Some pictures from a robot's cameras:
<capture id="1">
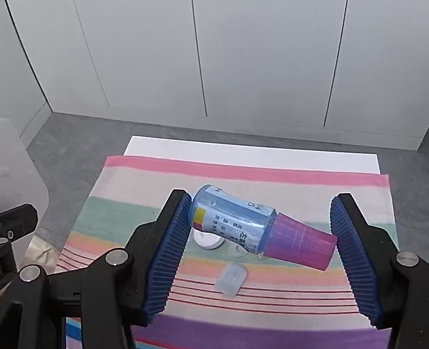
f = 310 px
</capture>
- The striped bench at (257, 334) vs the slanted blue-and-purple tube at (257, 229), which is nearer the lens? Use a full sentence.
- In the comparison between the striped bench at (257, 334) and the slanted blue-and-purple tube at (257, 229), the closer to the camera is the slanted blue-and-purple tube.
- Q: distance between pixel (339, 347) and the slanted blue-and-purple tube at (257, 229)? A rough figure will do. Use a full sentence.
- A straight line from pixel (339, 347) to the slanted blue-and-purple tube at (257, 229) would be 41 cm long.
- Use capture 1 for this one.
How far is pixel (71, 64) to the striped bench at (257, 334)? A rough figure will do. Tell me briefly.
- Straight-line distance, pixel (71, 64) to the striped bench at (257, 334): 125 cm.
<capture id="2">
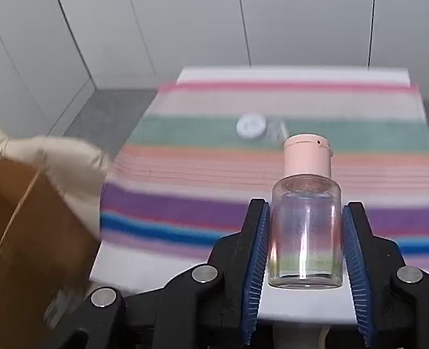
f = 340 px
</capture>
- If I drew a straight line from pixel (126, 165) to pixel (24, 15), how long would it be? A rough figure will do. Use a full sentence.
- In the real scene, pixel (126, 165) and pixel (24, 15) are separated by 105 cm, point to point.
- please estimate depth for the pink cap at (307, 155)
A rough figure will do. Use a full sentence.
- The range from the camera to the pink cap at (307, 155) is 13 cm.
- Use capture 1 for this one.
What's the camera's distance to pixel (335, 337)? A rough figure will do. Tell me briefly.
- The distance between the lens and pixel (335, 337) is 40 cm.
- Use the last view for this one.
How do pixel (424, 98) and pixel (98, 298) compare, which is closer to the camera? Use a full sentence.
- Of pixel (98, 298) and pixel (424, 98), the one nearer the lens is pixel (98, 298).
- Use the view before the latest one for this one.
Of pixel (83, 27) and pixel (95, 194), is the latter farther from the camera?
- no
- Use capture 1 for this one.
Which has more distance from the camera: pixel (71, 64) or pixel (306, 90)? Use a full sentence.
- Checking pixel (306, 90) against pixel (71, 64), the farther from the camera turns out to be pixel (71, 64).
